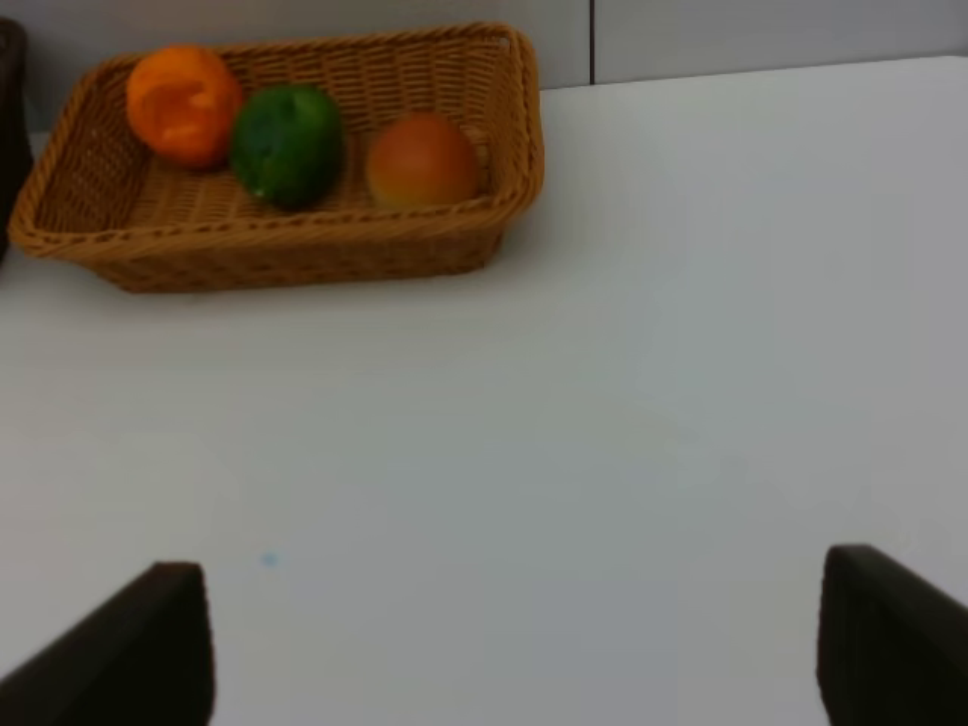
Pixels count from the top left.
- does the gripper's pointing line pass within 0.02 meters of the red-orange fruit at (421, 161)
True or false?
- False
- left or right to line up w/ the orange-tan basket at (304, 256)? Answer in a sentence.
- For alignment with the orange-tan basket at (304, 256), the direction of travel is left.
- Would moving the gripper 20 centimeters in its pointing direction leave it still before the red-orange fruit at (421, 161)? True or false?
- True
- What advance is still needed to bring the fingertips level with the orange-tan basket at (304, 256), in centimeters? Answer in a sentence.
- Along the gripper's pointing direction, the orange-tan basket at (304, 256) lies ahead of the fingertips by 39.1 centimeters.
